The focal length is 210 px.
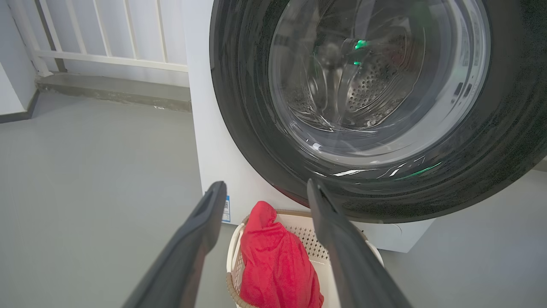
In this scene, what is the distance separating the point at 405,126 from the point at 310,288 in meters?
0.362

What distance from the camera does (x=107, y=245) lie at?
0.520m

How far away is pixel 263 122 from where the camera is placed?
389 mm

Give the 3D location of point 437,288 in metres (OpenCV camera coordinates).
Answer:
(0.420, 0.355, 0.504)

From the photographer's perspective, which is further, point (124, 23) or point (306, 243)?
point (124, 23)

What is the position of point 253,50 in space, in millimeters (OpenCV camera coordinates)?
(-28, -153, 330)

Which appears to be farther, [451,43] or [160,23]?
[160,23]

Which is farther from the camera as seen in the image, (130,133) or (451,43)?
(130,133)

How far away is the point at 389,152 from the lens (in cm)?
39.7

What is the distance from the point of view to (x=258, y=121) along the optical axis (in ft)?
1.265

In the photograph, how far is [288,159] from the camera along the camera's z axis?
1.335ft

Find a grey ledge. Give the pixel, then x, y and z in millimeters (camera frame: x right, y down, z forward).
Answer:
(111, 90), at (-890, -316, 1152)

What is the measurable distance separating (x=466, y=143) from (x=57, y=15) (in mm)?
1761

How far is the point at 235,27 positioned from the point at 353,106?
24.8 cm

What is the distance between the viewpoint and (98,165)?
0.763 metres

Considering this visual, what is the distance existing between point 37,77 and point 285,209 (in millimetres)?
1646

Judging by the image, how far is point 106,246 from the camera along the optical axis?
51.8cm

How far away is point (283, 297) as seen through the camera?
1.236ft
